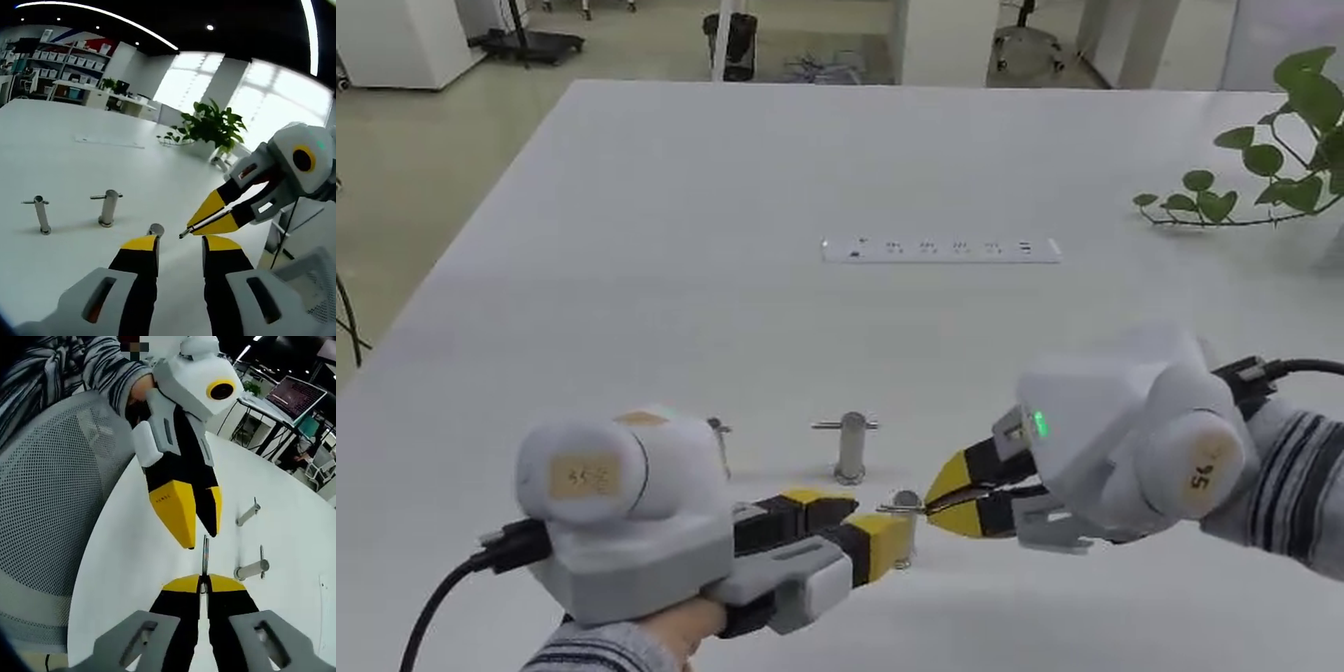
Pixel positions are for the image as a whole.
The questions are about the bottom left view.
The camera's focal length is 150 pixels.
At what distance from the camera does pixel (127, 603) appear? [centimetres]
Roughly 16.7 centimeters.
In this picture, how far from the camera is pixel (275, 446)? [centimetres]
Roughly 152.4 centimeters.
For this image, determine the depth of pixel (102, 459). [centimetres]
Roughly 25.2 centimeters.
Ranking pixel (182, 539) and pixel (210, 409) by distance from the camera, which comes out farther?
Pixel (210, 409).
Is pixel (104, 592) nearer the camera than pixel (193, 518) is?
No.
